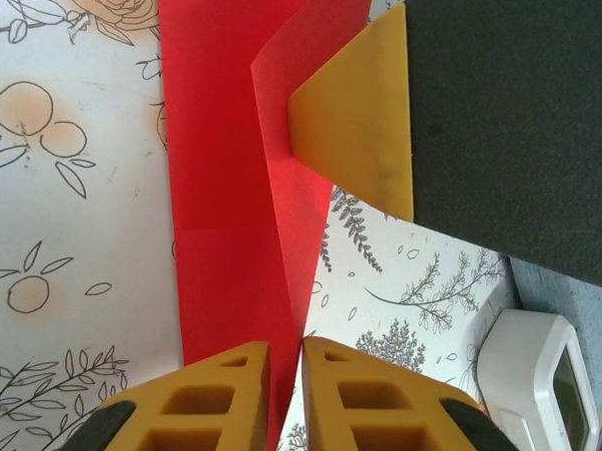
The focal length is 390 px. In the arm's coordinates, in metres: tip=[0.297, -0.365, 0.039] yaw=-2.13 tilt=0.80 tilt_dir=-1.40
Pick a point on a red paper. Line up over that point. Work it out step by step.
Red paper: at (250, 209)
Going straight down, the gripper lands at: (235, 337)
Gap right in the picture ≈ 0.005 m
Gap up in the picture ≈ 0.037 m
Picture right, in the arm's axes = (cos(yaw), sin(yaw)) = (cos(-2.13), sin(-2.13)) = (-0.531, -0.848)
Picture up, in the arm's axes = (-sin(yaw), cos(yaw)) = (0.848, -0.531)
Move = gap right × picture right + gap up × picture up = 0.005 × (-0.531, -0.848) + 0.037 × (0.848, -0.531) = (0.029, -0.024) m
Target = tip + move = (0.297, -0.365) + (0.029, -0.024) = (0.326, -0.389) m
Length of the move = √(0.029² + (-0.024)²) = 0.038 m
Lined up before the move (within 0.02 m)? 0.038 ≥ 0.02, so no
